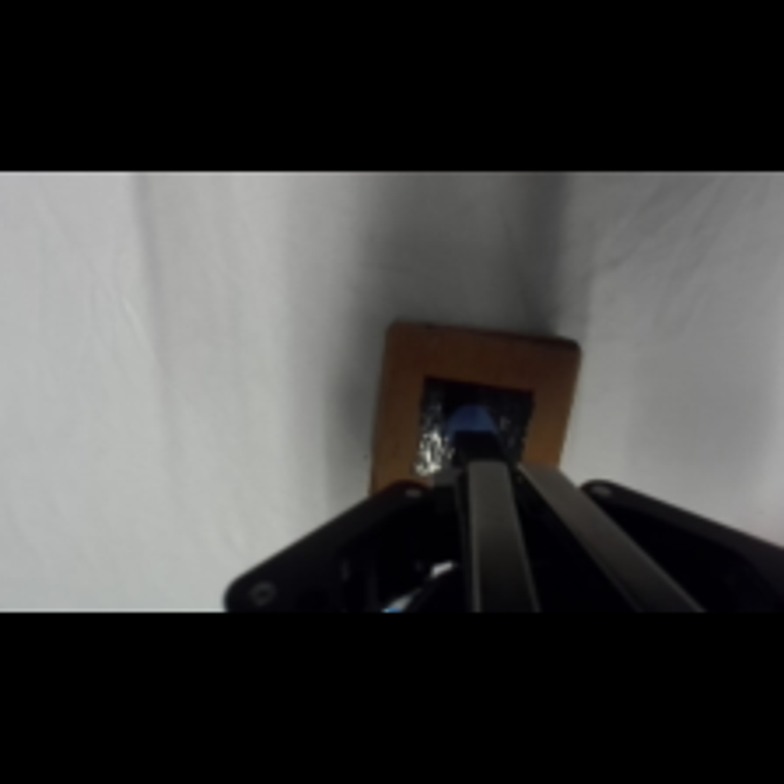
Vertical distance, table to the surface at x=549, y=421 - 3.8 centimeters
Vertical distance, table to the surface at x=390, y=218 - 0.0 centimeters
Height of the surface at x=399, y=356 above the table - 3.8 centimeters
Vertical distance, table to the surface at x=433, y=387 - 3.8 centimeters
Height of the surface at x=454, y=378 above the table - 3.8 centimeters
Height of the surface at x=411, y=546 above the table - 13.2 centimeters
